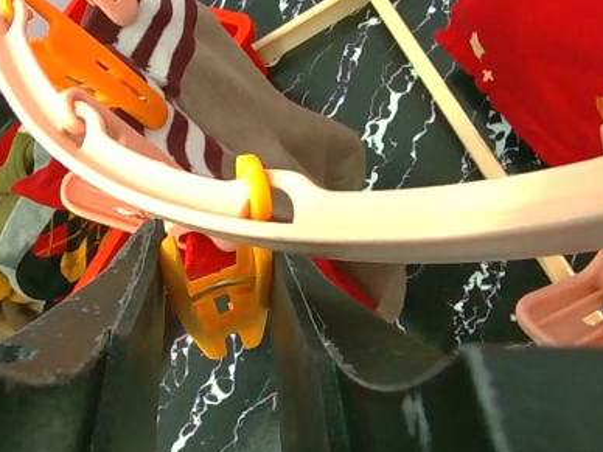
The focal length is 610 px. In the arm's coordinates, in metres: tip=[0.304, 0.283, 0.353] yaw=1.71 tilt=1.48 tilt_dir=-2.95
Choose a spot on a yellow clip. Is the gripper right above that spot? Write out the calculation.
Yellow clip: at (218, 302)
Spot straight below the gripper: (222, 247)
Offset right in the picture ~ 0.000 m
Offset up in the picture ~ -0.015 m
Picture right, in the arm's axes = (cos(yaw), sin(yaw)) = (cos(1.71), sin(1.71)) = (-0.139, 0.990)
Picture up, in the arm's axes = (-sin(yaw), cos(yaw)) = (-0.990, -0.139)
Move = offset right * picture right + offset up * picture up = 0.000 * (-0.139, 0.990) + (-0.015) * (-0.990, -0.139) = (0.015, 0.002) m
New position = tip + move = (0.304, 0.283) + (0.015, 0.002) = (0.319, 0.285) m
Distance to move = sqrt(0.015**2 + 0.002**2) = 0.015 m
Lined up (within 0.02 m)? 0.015 < 0.02, so yes
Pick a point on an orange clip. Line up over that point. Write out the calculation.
Orange clip: at (92, 76)
Spot straight below the gripper: (222, 247)
Offset right in the picture ~ -0.031 m
Offset up in the picture ~ 0.052 m
Picture right, in the arm's axes = (cos(yaw), sin(yaw)) = (cos(1.71), sin(1.71)) = (-0.139, 0.990)
Picture up, in the arm's axes = (-sin(yaw), cos(yaw)) = (-0.990, -0.139)
Move = offset right * picture right + offset up * picture up = -0.031 * (-0.139, 0.990) + 0.052 * (-0.990, -0.139) = (-0.047, -0.038) m
New position = tip + move = (0.304, 0.283) + (-0.047, -0.038) = (0.257, 0.245) m
Distance to move = sqrt((-0.047)**2 + (-0.038)**2) = 0.060 m
Lined up to begin with (within 0.02 m)? 0.060 >= 0.02, so no
